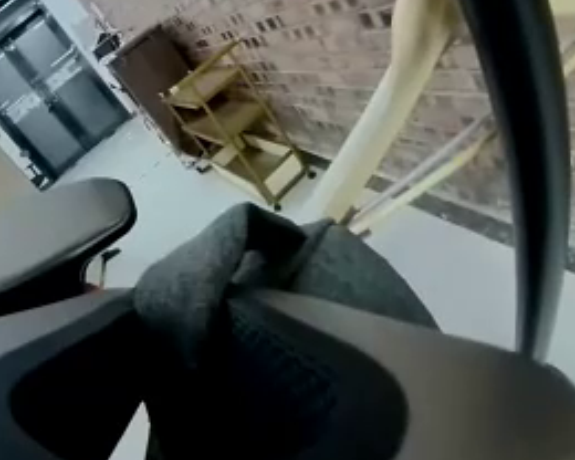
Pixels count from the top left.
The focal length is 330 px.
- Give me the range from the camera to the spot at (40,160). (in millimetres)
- 4196mm
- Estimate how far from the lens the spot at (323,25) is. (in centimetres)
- 82.5cm
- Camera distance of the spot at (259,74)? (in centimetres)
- 138.0cm
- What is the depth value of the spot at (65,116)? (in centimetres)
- 407.2cm
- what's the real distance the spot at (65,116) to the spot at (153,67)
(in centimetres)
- 355.1cm
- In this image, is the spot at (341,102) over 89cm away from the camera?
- yes
